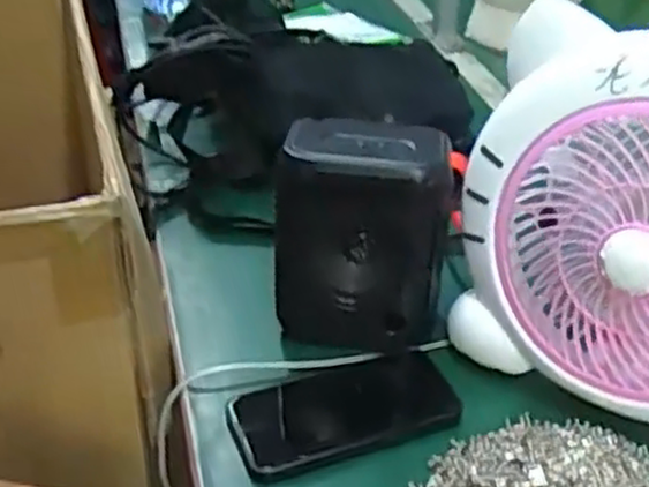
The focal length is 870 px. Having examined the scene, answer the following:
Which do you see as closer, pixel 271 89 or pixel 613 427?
pixel 613 427

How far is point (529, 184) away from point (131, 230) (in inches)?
9.54

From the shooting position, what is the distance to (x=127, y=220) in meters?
0.521

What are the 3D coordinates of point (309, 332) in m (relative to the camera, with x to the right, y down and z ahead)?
(-0.010, 0.063, 0.616)

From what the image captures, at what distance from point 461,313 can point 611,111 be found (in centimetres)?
18.0

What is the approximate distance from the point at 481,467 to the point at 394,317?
130mm

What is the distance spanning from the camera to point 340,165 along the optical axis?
0.546 m

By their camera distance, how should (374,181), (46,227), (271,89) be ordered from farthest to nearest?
(271,89)
(374,181)
(46,227)

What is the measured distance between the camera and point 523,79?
0.543m

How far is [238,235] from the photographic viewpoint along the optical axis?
72.6cm

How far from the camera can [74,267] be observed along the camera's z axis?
517mm

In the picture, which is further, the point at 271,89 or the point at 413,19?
the point at 413,19

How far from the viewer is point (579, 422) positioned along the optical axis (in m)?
0.563

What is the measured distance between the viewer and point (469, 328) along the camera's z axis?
604 mm

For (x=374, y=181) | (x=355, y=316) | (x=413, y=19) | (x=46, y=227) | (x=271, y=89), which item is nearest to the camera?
(x=46, y=227)

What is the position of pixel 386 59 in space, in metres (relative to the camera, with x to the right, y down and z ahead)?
(0.059, -0.172, 0.821)

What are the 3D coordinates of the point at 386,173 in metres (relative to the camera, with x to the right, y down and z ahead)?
(0.040, -0.044, 0.553)

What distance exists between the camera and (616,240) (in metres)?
0.505

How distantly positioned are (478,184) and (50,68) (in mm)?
497

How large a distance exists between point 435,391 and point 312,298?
0.106 meters

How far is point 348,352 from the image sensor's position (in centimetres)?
61.5

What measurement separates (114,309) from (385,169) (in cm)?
18.9
